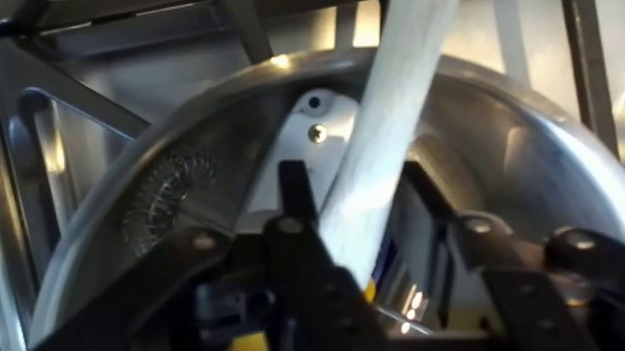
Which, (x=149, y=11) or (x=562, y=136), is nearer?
(x=562, y=136)

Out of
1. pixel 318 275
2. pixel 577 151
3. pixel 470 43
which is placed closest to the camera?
pixel 318 275

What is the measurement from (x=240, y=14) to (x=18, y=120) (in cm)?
10.4

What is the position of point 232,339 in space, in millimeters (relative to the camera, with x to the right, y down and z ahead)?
(-17, 34, 124)

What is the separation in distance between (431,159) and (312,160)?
1.74 inches

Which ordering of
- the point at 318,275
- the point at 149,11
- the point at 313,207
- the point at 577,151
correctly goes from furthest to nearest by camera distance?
the point at 149,11 > the point at 577,151 > the point at 313,207 > the point at 318,275

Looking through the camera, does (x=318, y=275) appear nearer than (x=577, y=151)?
Yes

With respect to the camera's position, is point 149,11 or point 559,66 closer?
point 149,11

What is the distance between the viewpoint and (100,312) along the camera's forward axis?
0.096 metres

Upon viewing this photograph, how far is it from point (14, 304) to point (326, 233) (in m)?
0.168

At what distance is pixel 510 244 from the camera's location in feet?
0.421

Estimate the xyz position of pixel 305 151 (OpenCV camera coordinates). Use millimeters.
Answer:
(-3, -9, 224)

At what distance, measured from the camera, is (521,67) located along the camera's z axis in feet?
1.117

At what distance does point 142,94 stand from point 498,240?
0.221m

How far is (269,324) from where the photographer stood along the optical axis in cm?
12.4

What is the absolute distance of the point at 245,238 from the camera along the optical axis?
0.131 meters

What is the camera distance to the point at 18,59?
229 millimetres

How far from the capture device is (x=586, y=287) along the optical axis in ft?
0.403

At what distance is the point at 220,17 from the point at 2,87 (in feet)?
0.325

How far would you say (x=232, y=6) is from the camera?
9.69 inches

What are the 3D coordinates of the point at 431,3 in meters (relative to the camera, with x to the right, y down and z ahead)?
(0.027, -0.039, 0.136)

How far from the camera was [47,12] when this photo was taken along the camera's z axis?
0.248 meters

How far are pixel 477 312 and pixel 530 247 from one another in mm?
31
